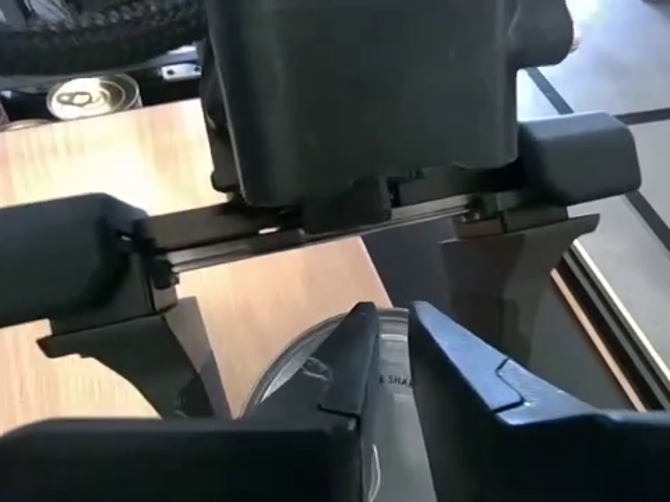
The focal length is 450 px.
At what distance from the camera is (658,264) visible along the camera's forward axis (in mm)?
1422

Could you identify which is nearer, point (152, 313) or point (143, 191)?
point (152, 313)

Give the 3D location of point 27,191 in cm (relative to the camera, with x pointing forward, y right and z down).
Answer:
(27.0, -17.7, -3.4)

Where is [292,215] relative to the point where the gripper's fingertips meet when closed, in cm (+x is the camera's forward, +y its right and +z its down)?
(2.5, -2.9, -2.9)

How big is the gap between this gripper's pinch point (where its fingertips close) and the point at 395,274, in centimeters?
31.4

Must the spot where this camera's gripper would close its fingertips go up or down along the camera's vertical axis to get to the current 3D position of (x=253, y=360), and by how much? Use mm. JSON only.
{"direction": "down", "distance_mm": 33}

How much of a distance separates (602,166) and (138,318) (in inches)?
5.30

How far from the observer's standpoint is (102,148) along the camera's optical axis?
29.2 cm

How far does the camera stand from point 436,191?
147mm

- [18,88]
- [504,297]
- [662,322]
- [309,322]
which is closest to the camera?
[504,297]

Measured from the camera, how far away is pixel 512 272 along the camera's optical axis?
14.2 centimetres

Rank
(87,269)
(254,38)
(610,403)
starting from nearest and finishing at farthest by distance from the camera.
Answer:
(254,38) → (87,269) → (610,403)

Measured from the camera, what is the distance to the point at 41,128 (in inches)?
11.80

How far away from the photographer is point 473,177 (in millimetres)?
149

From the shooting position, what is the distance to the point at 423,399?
3.48 inches

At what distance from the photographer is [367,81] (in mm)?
72

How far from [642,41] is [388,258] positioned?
2.582 meters

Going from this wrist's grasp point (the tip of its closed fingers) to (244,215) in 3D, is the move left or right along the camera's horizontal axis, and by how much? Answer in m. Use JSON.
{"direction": "left", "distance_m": 0.042}

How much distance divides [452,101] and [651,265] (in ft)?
5.521

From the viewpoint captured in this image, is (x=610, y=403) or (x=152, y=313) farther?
(x=610, y=403)

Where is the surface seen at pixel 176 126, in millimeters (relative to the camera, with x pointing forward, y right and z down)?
(305, -104, -82)

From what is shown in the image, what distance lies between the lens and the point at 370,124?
0.073 meters

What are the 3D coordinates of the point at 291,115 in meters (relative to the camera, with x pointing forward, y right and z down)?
(0.071, -0.007, -0.021)

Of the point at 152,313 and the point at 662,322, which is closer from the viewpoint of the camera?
the point at 152,313

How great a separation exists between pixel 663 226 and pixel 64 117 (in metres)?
1.763

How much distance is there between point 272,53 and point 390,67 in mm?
18

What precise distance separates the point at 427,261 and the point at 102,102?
0.367m
